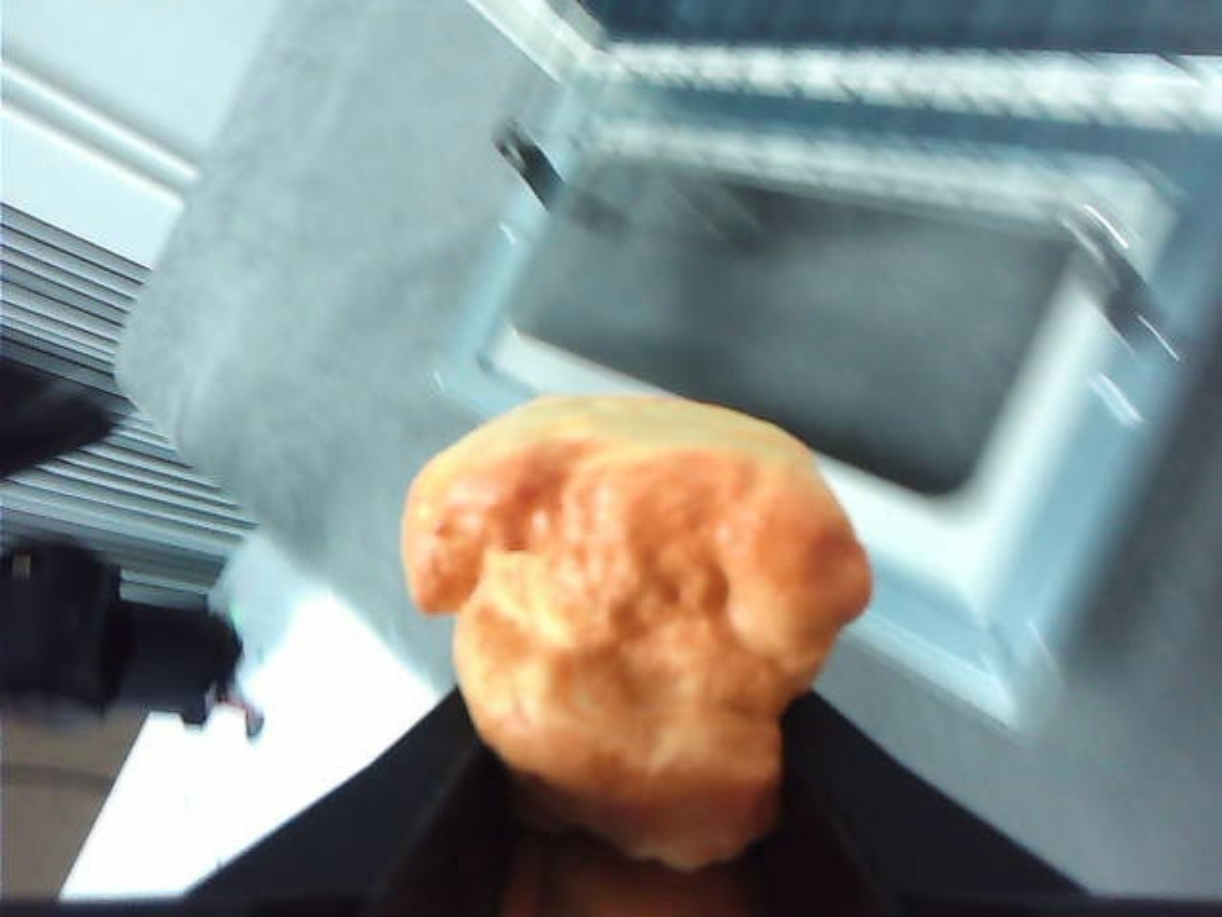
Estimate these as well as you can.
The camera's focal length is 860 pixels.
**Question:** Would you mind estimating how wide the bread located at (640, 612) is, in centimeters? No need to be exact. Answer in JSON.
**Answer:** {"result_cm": 5}

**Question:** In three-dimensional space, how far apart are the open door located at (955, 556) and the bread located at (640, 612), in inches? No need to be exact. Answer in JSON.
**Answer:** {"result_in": 9}

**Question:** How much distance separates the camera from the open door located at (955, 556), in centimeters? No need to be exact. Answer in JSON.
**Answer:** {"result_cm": 28}

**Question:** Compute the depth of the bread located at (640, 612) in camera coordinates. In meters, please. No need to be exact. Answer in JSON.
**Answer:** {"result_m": 0.08}

